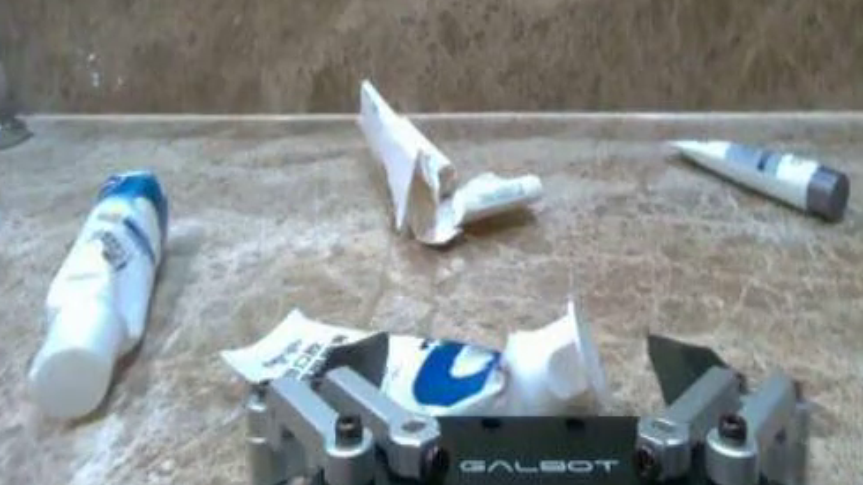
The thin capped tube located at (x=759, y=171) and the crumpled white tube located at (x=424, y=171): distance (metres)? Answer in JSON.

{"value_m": 0.202}

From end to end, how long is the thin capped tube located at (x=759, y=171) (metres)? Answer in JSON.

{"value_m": 0.090}

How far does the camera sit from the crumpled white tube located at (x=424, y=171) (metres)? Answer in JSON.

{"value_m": 0.330}

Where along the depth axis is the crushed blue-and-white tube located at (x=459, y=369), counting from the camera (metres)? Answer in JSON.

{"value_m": 0.226}

